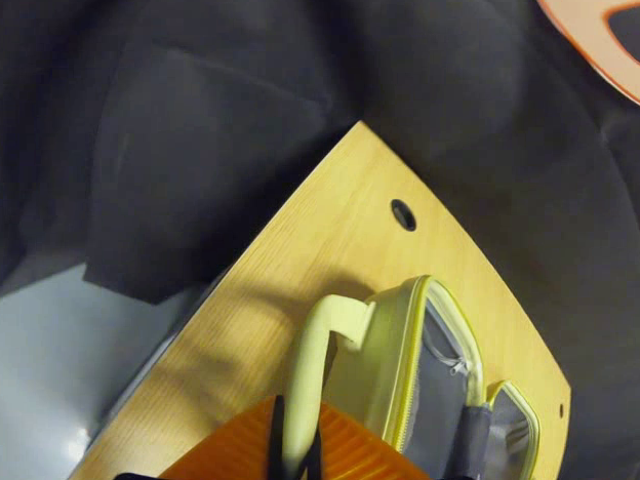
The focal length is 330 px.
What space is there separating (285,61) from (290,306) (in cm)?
43.1

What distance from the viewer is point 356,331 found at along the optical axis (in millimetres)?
206

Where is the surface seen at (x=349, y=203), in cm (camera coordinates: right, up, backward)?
(3.7, 5.2, -40.7)

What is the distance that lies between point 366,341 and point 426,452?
6.27 inches

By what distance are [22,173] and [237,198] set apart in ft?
1.445

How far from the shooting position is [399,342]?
190mm

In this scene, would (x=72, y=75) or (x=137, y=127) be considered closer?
(x=72, y=75)

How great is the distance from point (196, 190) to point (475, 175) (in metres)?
0.502

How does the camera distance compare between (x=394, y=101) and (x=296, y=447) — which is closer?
(x=296, y=447)

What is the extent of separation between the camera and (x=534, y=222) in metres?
0.459

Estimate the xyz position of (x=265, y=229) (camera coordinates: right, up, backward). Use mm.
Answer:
(-52, 12, -308)

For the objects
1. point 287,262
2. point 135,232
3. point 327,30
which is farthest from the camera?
point 135,232

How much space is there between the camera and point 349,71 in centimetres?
47.6

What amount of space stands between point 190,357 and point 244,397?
5.1 centimetres

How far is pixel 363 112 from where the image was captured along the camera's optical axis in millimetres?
538

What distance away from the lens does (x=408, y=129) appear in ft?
1.720

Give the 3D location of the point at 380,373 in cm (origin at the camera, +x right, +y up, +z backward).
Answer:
(3.7, -9.0, -18.0)

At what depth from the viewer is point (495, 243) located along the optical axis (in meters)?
0.538

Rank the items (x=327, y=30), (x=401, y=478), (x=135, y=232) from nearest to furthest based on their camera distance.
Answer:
1. (x=401, y=478)
2. (x=327, y=30)
3. (x=135, y=232)

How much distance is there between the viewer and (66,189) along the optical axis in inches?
19.85

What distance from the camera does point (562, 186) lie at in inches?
15.49

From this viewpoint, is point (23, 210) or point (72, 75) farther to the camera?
point (23, 210)

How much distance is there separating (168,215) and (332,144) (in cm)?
36.3
